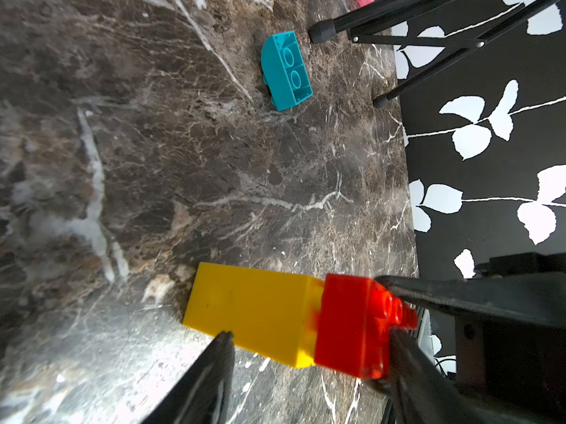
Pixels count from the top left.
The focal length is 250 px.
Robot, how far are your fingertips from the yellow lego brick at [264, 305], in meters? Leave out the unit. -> 0.025
